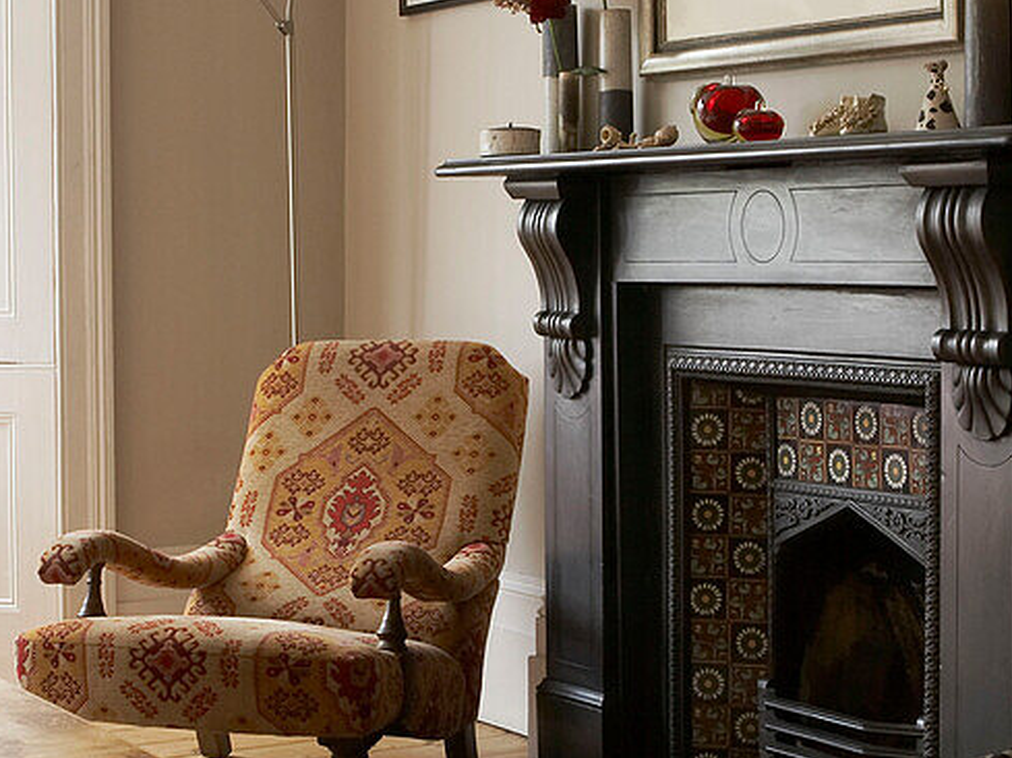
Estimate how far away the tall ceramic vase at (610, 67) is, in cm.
447.3
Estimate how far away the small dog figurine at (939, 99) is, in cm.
353.9
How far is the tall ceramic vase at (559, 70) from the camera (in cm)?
452.0
